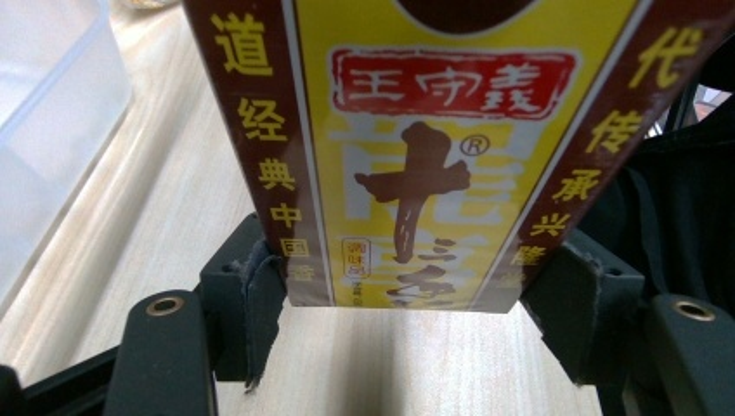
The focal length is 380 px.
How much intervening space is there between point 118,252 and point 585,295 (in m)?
0.17

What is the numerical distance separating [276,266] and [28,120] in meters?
0.11

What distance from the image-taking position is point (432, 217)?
0.07 meters

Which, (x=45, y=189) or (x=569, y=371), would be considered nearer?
(x=569, y=371)

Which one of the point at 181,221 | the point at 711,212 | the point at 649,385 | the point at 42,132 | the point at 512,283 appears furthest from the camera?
the point at 711,212

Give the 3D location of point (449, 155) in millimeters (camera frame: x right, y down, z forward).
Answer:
(12, -8, 57)

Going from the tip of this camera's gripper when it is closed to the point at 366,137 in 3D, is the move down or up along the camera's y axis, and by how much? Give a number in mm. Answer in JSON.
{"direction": "up", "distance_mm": 18}

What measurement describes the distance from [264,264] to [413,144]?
0.131 feet

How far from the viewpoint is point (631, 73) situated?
0.150ft

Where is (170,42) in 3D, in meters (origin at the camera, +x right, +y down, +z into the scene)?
(-0.122, -0.103, 0.232)

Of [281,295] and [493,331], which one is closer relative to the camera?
[281,295]

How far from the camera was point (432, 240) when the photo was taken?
0.07 metres

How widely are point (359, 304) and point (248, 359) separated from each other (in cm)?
3.2

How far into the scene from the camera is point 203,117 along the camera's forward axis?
0.20 meters

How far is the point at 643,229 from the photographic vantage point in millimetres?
281

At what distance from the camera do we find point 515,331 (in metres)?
0.16

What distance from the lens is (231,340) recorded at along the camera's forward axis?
0.07 m

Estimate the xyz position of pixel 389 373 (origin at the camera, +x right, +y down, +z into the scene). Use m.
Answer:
(0.008, 0.063, 0.143)

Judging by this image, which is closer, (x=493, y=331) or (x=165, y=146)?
(x=493, y=331)

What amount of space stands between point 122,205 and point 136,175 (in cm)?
1.7

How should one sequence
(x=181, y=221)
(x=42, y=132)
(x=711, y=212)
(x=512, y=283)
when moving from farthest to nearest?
(x=711, y=212)
(x=181, y=221)
(x=42, y=132)
(x=512, y=283)

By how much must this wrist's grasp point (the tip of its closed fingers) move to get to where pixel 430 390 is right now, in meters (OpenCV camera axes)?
(0.014, 0.062, 0.028)

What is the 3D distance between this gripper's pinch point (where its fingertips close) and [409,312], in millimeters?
57

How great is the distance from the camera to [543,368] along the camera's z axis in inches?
5.96

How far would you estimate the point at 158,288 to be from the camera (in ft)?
0.49

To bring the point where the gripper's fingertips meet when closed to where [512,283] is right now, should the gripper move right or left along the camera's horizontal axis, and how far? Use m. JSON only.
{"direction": "right", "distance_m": 0.023}

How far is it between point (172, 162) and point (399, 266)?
149 millimetres
